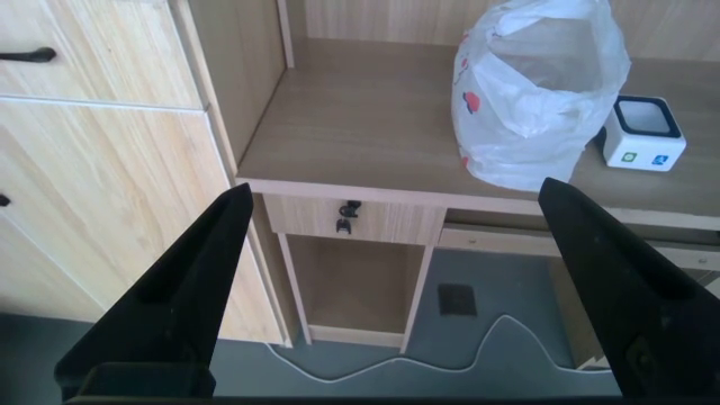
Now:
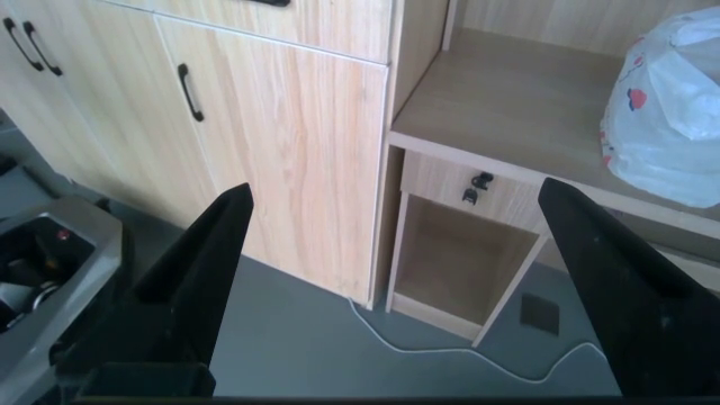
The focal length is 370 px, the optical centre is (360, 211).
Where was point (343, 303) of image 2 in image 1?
[260, 348]
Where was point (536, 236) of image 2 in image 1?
[423, 247]
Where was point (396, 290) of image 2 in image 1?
[310, 323]
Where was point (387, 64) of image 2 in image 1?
[204, 108]
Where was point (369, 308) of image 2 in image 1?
[289, 346]
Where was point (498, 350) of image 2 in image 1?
[426, 349]
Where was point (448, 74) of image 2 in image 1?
[296, 95]
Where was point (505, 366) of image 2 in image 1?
[435, 363]
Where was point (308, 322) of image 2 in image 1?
[225, 381]
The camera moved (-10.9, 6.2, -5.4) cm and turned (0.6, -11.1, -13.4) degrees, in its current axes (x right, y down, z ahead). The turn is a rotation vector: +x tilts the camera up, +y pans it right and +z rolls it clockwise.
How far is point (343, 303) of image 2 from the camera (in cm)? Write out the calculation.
Match in image 1: (260, 348)
Lens distortion: small
Without the rotation = (260, 348) rotated by (-0.6, 11.1, 13.4) degrees = (305, 329)
Shift in x = 305 - 343 = -38 px
Pixels from centre = 305 - 360 = -55 px
Depth = (focal length * move right - pixels from centre * move ahead) / shift = (370 * (-10.9) - (-55) * (-5.4)) / (-38) = (-4033 - 297) / (-38) = -4330 / (-38) = 113.9 cm
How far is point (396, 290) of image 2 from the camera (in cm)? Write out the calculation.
Match in image 1: (310, 323)
Lens distortion: small
Without the rotation = (310, 323) rotated by (-0.6, 11.1, 13.4) degrees = (357, 319)
Shift in x = 357 - 396 = -39 px
Pixels from centre = 357 - 360 = -3 px
Depth = (focal length * move right - pixels from centre * move ahead) / shift = (370 * (-10.9) - (-3) * (-5.4)) / (-39) = (-4033 - 16.2) / (-39) = -4049.2 / (-39) = 103.8 cm
